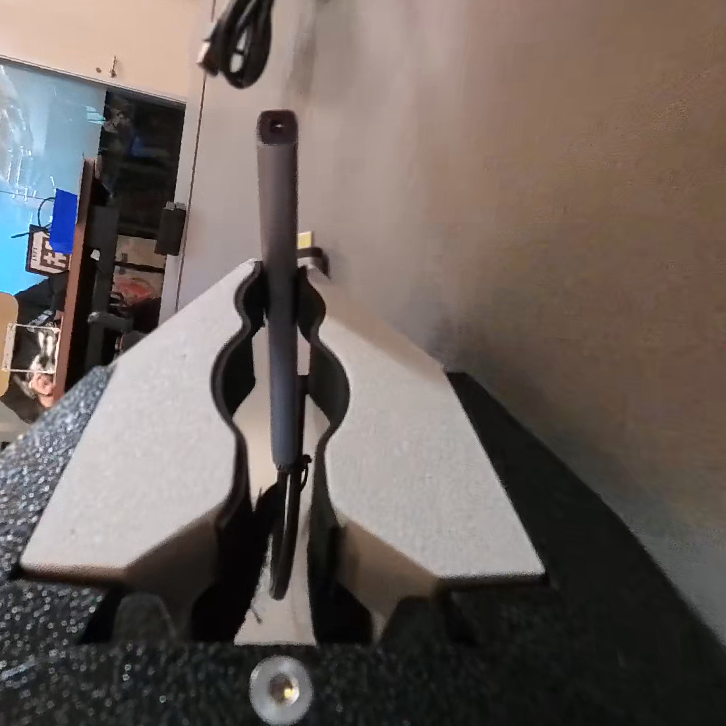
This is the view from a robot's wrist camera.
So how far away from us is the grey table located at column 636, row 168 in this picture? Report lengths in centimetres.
9.2 centimetres.
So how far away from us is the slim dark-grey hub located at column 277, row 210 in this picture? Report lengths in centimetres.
11.2 centimetres.
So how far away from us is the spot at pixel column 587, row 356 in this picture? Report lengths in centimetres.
9.7 centimetres.
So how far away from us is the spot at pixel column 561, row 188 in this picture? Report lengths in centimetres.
10.5 centimetres.
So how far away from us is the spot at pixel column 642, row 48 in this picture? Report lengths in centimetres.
9.3 centimetres.
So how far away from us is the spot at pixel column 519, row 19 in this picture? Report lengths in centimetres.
11.9 centimetres.
